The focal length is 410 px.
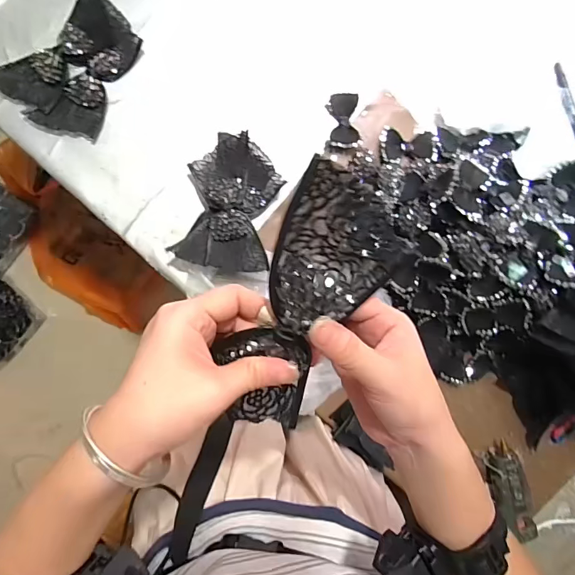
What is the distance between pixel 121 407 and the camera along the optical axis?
22.5 cm

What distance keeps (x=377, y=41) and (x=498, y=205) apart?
0.327 metres

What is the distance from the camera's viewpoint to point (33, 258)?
1.279 m

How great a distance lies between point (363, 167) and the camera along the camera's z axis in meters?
0.645

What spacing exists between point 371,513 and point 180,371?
0.356 meters

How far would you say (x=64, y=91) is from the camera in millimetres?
631

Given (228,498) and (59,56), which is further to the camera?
(59,56)

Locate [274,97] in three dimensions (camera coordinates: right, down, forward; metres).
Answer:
(-0.018, -0.299, 0.661)

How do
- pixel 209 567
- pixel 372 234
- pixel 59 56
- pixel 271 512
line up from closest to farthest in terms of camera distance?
pixel 372 234, pixel 209 567, pixel 271 512, pixel 59 56

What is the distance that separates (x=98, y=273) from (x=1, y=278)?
28.1 cm

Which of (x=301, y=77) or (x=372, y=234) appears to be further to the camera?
(x=301, y=77)

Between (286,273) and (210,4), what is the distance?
0.603 meters

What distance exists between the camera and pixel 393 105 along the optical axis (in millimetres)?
668

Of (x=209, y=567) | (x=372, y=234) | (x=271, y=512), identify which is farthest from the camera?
(x=271, y=512)

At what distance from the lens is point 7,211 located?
124.2 centimetres

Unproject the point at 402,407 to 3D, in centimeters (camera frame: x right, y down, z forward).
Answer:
(7.3, 7.6, 25.1)

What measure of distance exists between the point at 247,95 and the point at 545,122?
1.540ft

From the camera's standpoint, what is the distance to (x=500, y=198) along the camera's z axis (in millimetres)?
574

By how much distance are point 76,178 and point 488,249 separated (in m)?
0.605

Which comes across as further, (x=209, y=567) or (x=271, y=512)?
(x=271, y=512)

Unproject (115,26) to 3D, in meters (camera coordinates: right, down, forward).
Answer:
(-0.245, -0.374, 0.617)

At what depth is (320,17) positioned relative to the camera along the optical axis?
65.6 cm

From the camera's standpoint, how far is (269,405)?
303mm
